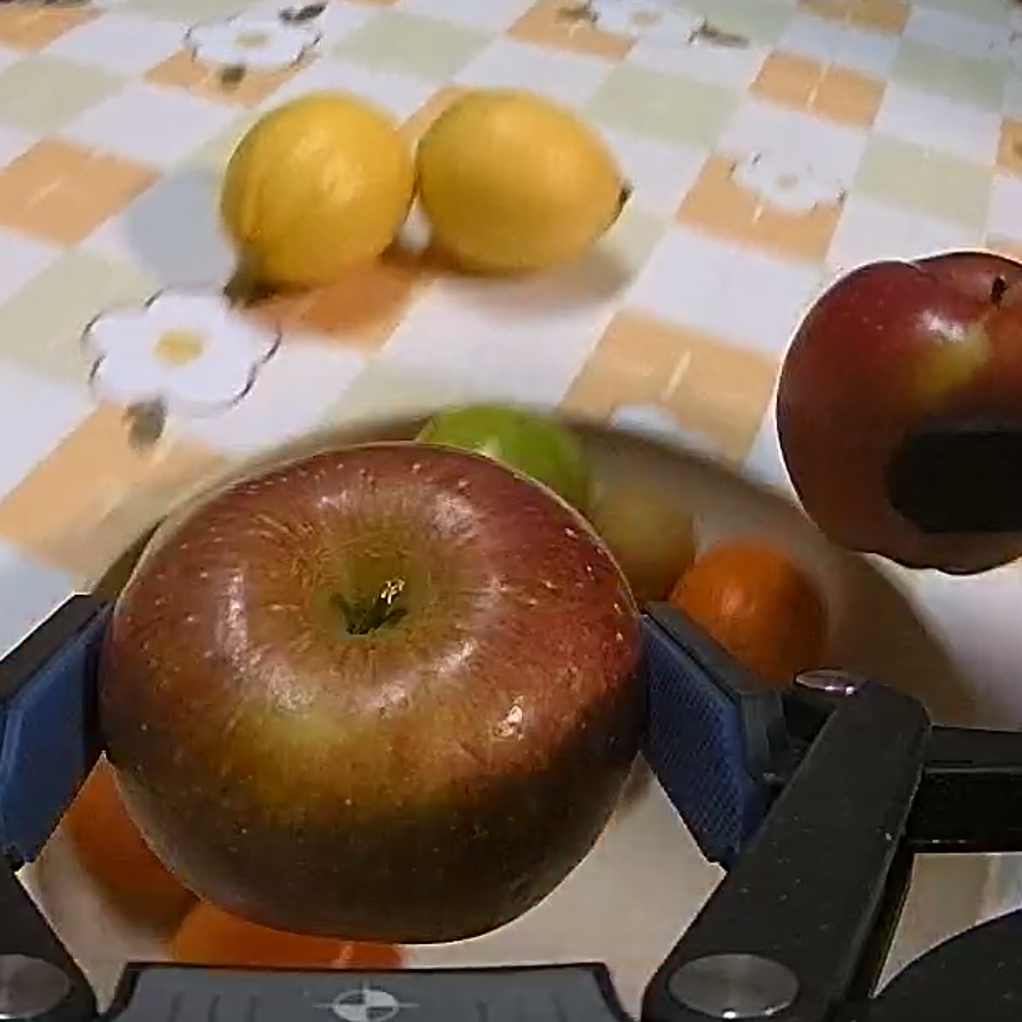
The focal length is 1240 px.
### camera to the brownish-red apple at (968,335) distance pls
0.20 m

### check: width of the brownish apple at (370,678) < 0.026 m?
No

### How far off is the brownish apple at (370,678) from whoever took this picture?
0.12 m

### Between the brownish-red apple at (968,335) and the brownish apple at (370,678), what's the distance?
0.14 m

